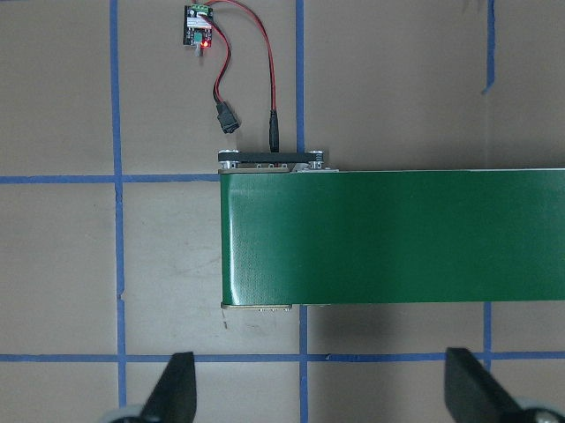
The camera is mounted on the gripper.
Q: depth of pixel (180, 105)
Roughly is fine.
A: 53 cm
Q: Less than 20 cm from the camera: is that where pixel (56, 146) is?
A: nope
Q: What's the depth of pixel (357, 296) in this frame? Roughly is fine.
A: 46 cm
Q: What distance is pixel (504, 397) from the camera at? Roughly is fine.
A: 11 cm
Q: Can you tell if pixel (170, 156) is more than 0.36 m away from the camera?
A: yep
